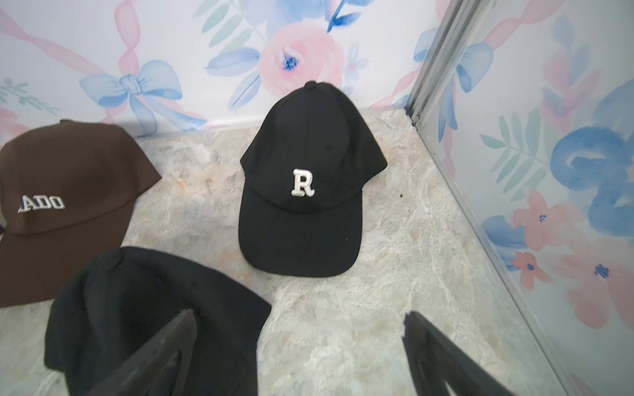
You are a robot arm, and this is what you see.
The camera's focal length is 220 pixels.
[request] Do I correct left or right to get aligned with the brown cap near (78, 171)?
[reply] left
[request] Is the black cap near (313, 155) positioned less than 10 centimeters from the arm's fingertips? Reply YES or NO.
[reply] NO
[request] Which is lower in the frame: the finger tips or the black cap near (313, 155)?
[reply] the finger tips
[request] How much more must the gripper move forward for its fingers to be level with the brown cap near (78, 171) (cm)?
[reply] 19.6 centimeters
